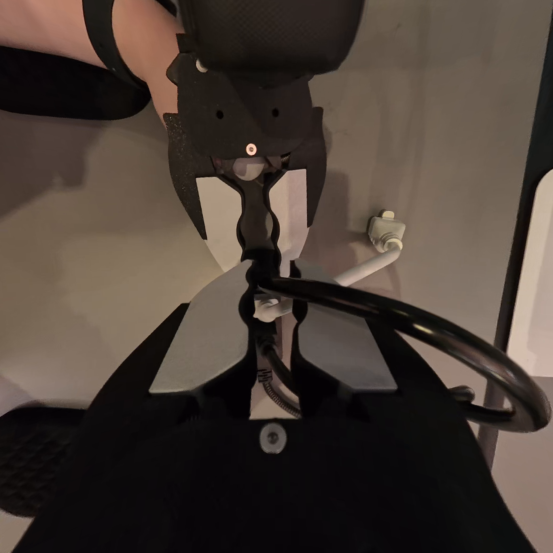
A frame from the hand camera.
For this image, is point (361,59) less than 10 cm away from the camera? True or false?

False.

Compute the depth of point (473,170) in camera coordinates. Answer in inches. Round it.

9 in.

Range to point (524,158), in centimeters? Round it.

24 cm.

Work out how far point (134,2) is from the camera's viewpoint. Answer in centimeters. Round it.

14 cm.

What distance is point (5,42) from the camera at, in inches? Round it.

7 in.

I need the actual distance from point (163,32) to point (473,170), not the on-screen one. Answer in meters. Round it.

0.29 m.

